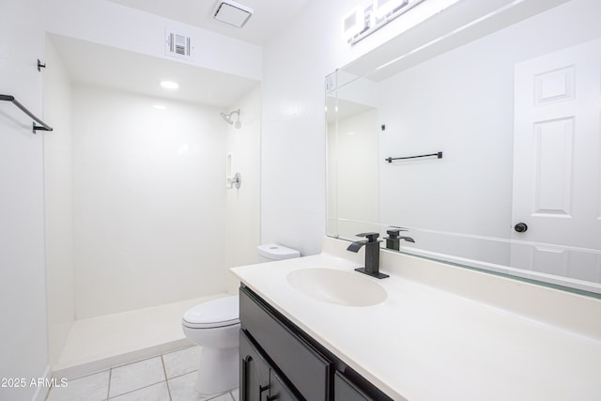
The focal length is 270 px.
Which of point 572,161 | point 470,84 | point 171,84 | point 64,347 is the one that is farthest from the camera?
point 171,84

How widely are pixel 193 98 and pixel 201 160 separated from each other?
2.08 ft

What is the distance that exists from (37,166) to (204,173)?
60.6 inches

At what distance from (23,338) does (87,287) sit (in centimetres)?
134

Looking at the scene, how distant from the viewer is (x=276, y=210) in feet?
6.93

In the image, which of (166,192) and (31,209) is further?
(166,192)

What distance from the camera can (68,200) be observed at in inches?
85.8

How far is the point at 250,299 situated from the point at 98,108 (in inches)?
95.9

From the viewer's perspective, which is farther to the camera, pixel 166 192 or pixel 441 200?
pixel 166 192

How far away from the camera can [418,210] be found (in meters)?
1.13

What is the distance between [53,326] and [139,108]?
191cm

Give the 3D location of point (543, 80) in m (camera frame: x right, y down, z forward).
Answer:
(0.70, -0.35, 0.78)

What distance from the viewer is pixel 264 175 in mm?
2303

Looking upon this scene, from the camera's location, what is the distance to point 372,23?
1268mm

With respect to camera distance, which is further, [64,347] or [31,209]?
[64,347]

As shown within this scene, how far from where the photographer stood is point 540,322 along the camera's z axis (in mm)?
716

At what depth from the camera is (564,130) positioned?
74 cm

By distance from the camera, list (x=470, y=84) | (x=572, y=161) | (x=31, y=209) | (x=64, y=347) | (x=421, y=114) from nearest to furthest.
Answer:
(x=572, y=161)
(x=470, y=84)
(x=421, y=114)
(x=31, y=209)
(x=64, y=347)

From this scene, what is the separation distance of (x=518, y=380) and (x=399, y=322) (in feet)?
0.87

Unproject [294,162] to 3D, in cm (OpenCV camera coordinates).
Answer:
(-4, -26, 189)

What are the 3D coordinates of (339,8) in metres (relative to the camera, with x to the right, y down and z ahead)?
(0.21, -1.05, 1.48)

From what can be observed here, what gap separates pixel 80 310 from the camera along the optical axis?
2.39 metres

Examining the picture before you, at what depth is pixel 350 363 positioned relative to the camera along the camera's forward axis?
570mm
